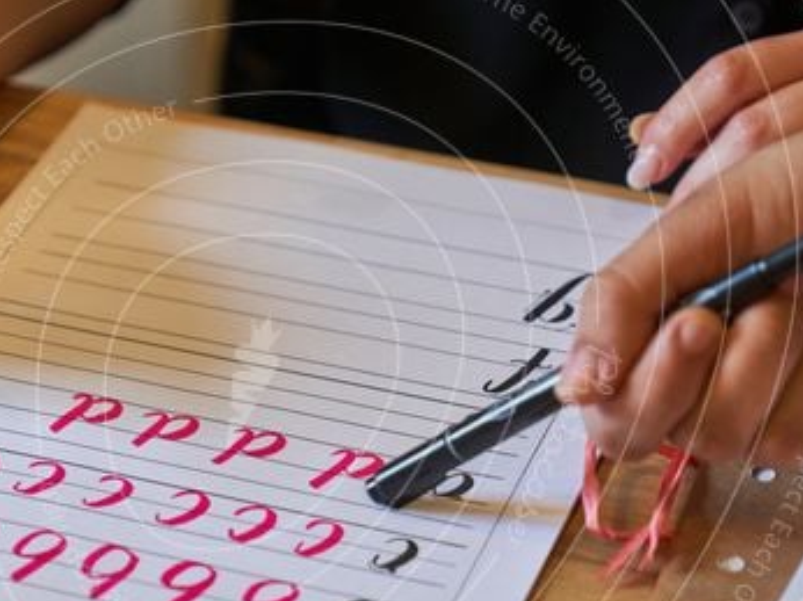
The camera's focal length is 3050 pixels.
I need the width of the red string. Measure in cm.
3.0 centimetres
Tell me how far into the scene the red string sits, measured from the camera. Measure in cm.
86.5 centimetres
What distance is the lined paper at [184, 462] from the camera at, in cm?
89.8 centimetres
